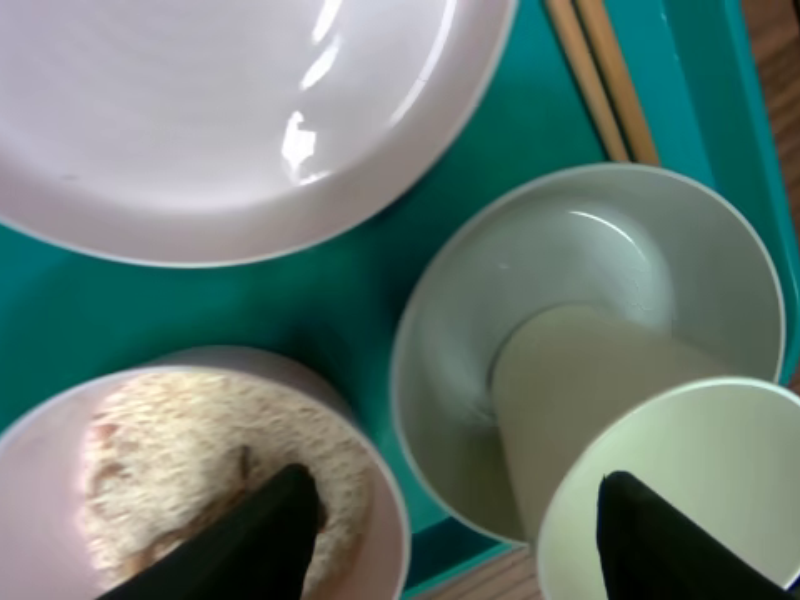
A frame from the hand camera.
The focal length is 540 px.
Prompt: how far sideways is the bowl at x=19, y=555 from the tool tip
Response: left: 13.0 centimetres

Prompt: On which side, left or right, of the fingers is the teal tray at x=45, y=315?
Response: left

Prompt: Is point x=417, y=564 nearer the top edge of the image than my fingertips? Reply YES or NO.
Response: NO

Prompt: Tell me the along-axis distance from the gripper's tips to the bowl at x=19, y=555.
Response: about 3.8 centimetres

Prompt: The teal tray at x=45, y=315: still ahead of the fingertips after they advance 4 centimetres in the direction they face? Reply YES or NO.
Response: YES

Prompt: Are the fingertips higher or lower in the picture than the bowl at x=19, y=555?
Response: higher

